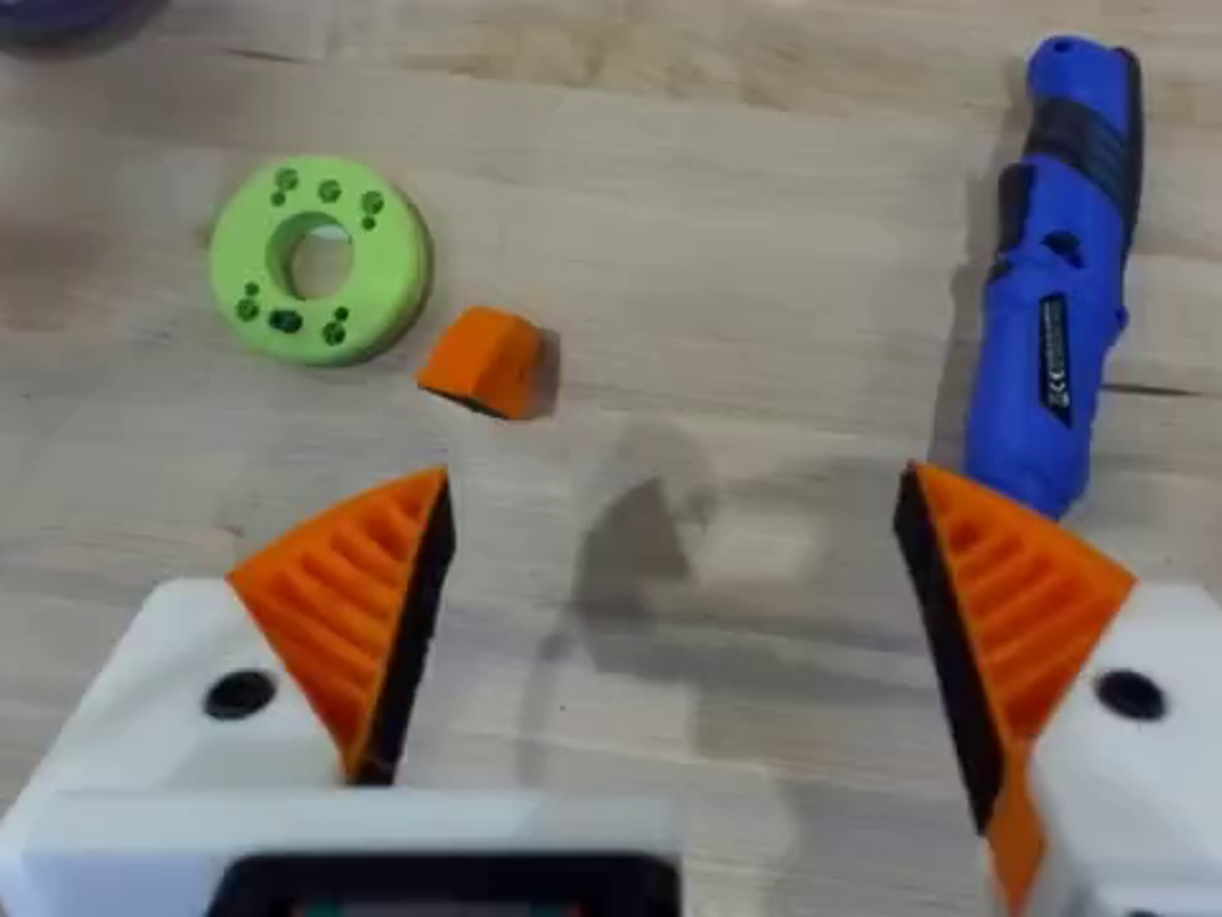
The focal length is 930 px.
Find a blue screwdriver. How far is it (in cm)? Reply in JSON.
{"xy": [1055, 281], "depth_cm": 35.5}
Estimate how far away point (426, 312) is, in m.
0.407
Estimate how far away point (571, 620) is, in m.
0.395
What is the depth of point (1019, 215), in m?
0.370
